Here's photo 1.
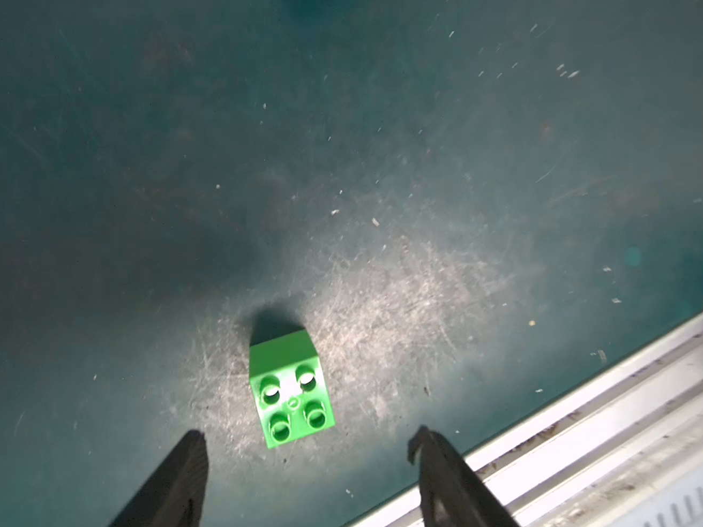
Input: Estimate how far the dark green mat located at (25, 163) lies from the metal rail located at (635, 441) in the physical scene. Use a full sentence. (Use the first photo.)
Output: In the real scene, the metal rail located at (635, 441) and the dark green mat located at (25, 163) are separated by 0.374 metres, point to point.
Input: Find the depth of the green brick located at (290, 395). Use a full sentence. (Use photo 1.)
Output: The green brick located at (290, 395) appears at a camera distance of 0.151 metres.
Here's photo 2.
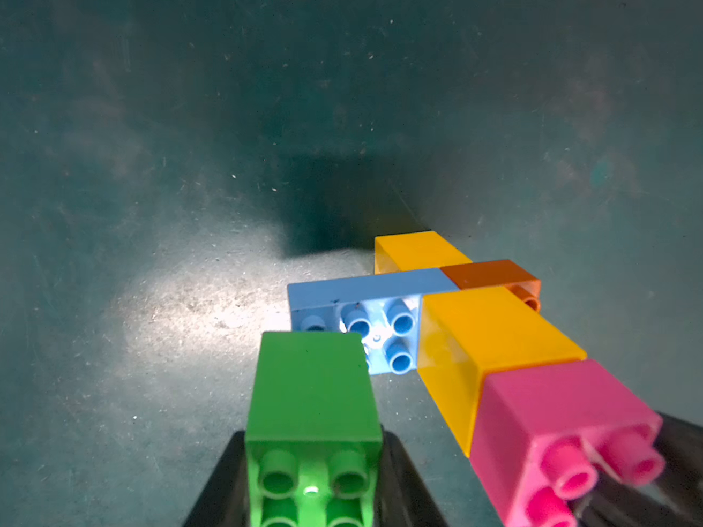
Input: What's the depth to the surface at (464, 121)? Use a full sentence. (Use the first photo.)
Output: Looking through the camera, the surface at (464, 121) is about 0.200 metres away.
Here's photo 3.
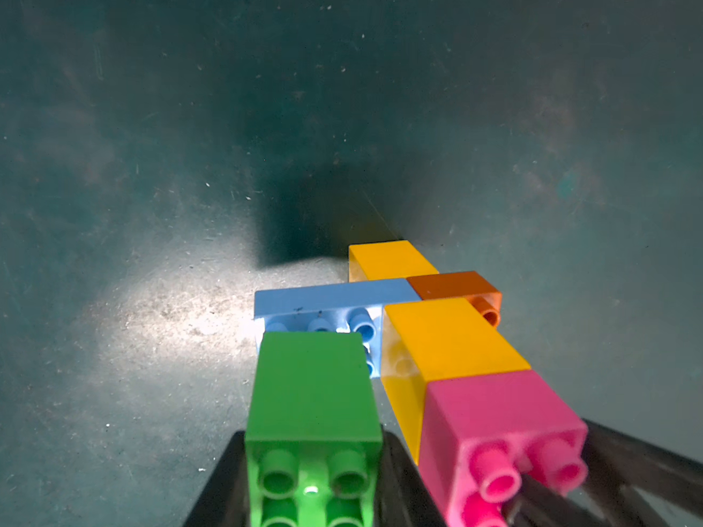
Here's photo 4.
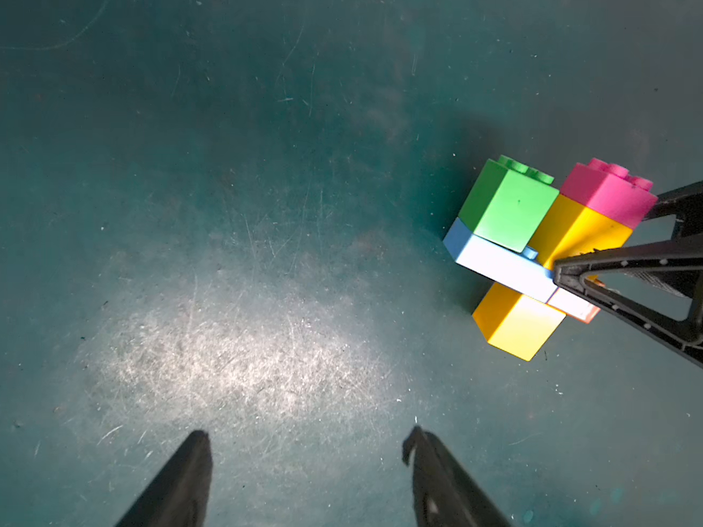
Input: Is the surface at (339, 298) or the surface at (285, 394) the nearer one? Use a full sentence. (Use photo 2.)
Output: The nearer to the camera, of the surface at (339, 298) and the surface at (285, 394), is the surface at (285, 394).
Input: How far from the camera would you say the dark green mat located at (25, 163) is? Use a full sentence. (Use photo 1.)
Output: The camera sees the dark green mat located at (25, 163) at a depth of 0.146 metres.
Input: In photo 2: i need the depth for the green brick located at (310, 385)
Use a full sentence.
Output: The green brick located at (310, 385) has a depth from the camera of 0.095 metres.
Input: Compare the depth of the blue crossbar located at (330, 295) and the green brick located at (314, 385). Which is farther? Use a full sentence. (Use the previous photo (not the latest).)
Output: Comparing the blue crossbar located at (330, 295) with the green brick located at (314, 385), the object at greater depth is the blue crossbar.
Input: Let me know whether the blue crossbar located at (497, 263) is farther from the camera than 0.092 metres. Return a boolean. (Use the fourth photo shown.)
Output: True
